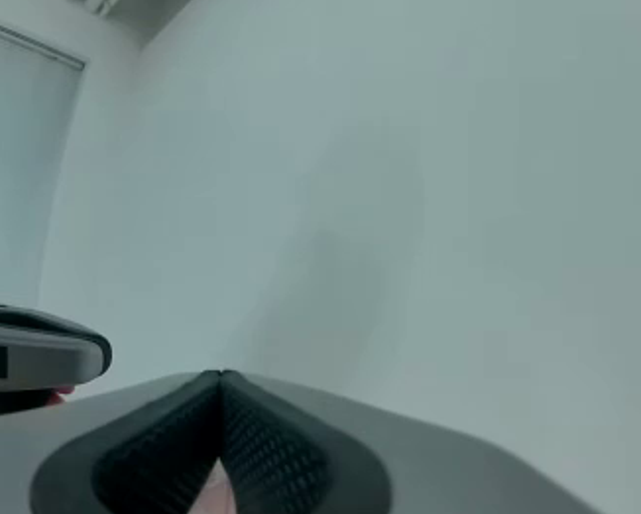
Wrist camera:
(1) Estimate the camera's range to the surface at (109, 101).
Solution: 107.9 centimetres
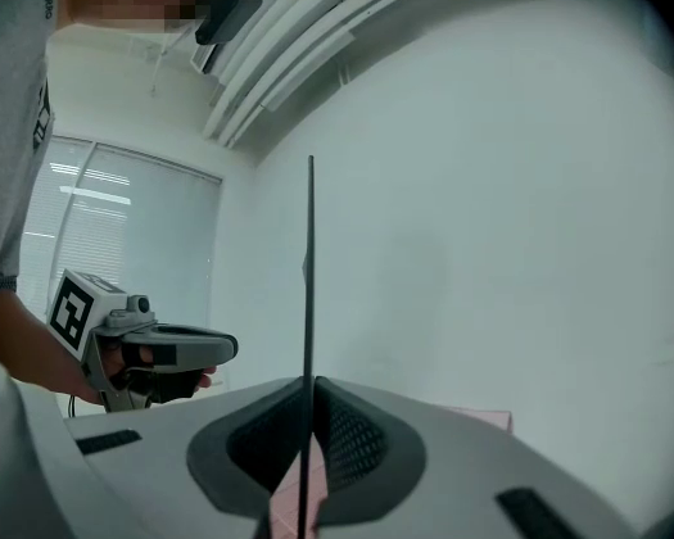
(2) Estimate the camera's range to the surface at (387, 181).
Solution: 72.7 centimetres
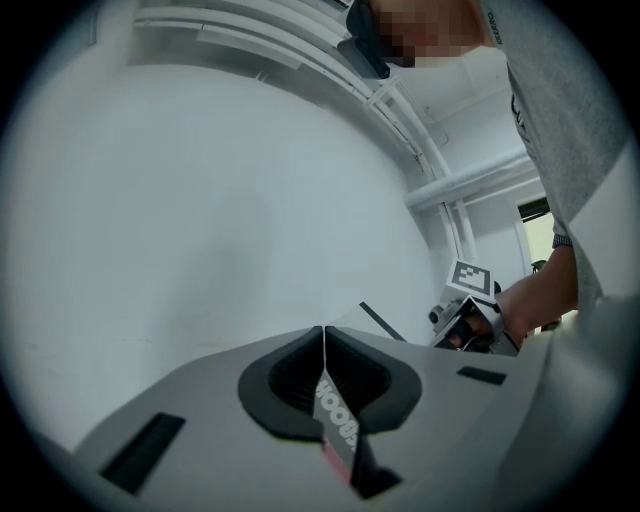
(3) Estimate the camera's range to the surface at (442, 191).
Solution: 111.6 centimetres
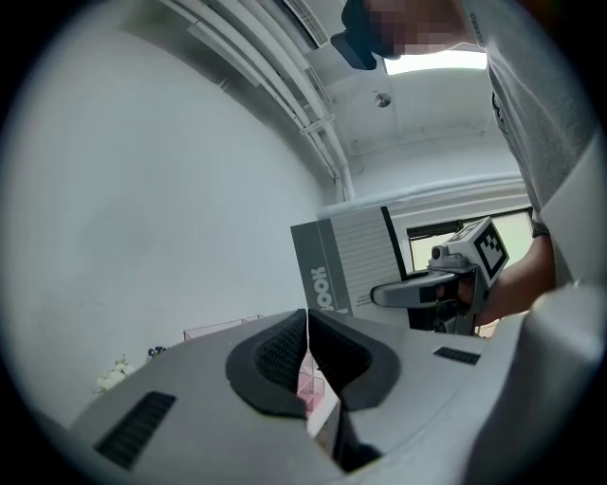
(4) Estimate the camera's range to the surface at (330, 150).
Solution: 177.4 centimetres
